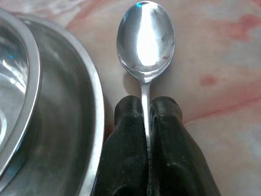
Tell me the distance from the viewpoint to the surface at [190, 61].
13.8cm
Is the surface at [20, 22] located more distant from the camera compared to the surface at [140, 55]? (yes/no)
no
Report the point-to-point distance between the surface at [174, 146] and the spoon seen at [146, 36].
8.2cm
